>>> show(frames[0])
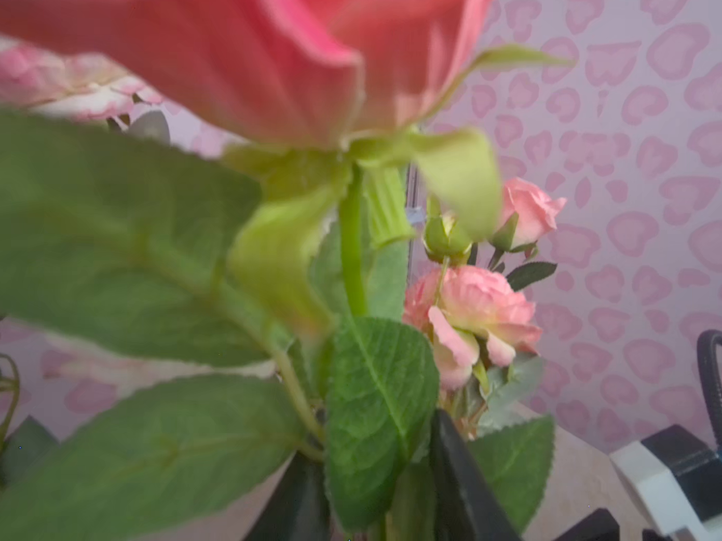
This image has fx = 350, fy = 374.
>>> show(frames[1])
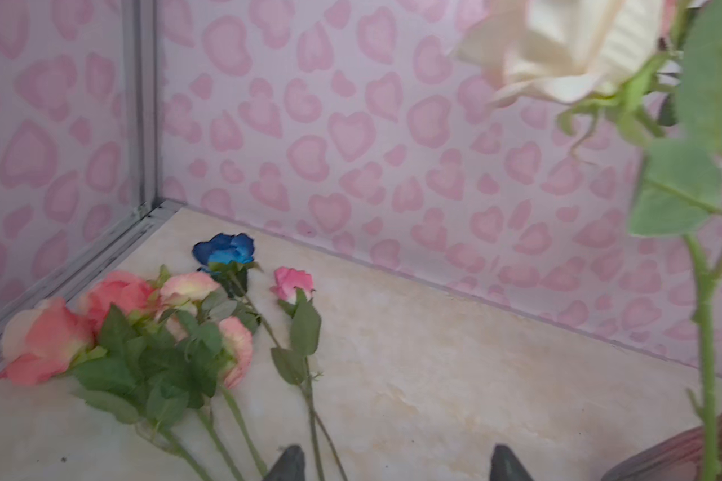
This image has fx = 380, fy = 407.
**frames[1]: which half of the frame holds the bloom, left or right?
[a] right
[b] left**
[b]

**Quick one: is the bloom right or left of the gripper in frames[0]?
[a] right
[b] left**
[a]

